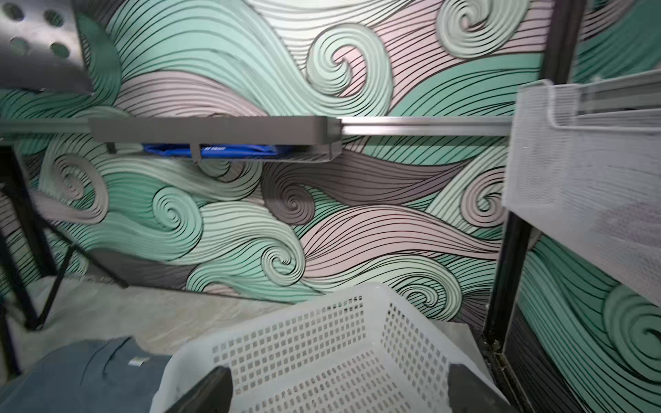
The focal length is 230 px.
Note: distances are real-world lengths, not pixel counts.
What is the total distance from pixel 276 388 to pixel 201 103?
520 mm

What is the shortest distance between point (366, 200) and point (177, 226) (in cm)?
49.2

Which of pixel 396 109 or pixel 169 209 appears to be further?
pixel 169 209

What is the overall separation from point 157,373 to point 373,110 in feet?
1.826

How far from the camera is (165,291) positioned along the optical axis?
20.92 inches

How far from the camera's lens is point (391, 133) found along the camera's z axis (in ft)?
1.429

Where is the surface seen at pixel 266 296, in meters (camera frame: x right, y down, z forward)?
(-0.182, 0.228, 0.623)

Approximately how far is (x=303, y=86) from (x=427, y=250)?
40.9 cm

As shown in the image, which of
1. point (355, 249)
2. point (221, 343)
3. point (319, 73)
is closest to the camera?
point (221, 343)

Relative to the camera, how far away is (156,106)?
1.657 ft

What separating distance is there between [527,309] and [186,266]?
791 millimetres

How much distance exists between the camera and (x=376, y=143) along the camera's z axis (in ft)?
1.505

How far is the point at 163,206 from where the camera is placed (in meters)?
0.590

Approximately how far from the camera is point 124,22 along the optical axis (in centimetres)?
46.2

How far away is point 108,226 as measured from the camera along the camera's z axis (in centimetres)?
63.4

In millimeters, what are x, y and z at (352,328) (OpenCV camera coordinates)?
(33, 212, 429)

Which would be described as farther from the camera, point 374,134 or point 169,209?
point 169,209

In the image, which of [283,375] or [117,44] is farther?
[117,44]

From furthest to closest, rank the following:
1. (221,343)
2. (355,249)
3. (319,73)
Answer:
(355,249) → (319,73) → (221,343)

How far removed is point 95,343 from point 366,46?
27.65 inches

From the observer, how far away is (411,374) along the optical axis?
36.7cm

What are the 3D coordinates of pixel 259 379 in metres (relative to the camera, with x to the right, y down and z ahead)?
(-0.116, 0.253, 0.359)

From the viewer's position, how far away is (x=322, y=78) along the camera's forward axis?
0.435m
